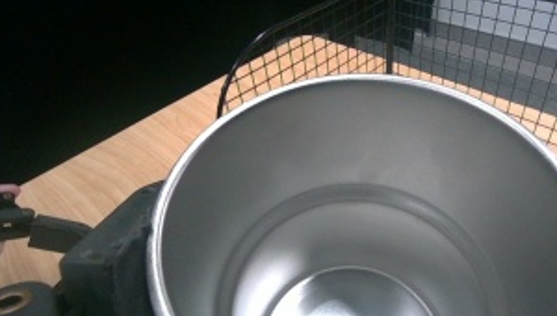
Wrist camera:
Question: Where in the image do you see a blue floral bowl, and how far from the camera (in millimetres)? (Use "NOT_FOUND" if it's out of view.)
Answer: NOT_FOUND

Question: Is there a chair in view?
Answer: No.

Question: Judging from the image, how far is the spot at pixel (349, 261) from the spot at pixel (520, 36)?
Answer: Close to 1823 millimetres.

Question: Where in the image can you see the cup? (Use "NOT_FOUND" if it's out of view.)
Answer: (374, 251)

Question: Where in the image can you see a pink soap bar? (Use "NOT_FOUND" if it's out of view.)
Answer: NOT_FOUND

